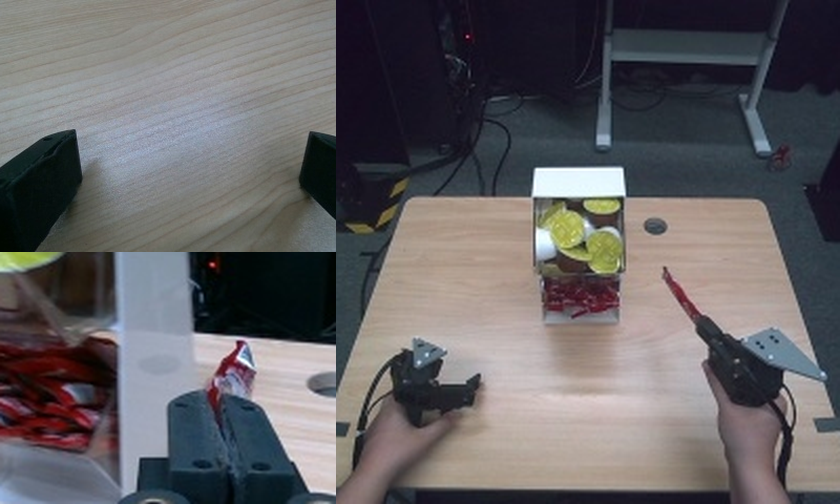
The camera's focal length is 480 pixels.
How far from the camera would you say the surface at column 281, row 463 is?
Around 8.1 centimeters.
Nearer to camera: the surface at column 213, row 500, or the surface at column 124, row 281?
The surface at column 213, row 500 is nearer.
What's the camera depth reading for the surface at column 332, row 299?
It's roughly 184.0 centimeters from the lens.
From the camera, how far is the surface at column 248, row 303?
Maybe 183.0 centimeters.
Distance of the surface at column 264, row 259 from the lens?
Roughly 169.1 centimeters.
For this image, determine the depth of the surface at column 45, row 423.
Approximately 25.6 centimeters.
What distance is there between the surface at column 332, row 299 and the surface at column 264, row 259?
Straight line: 34.6 centimeters.
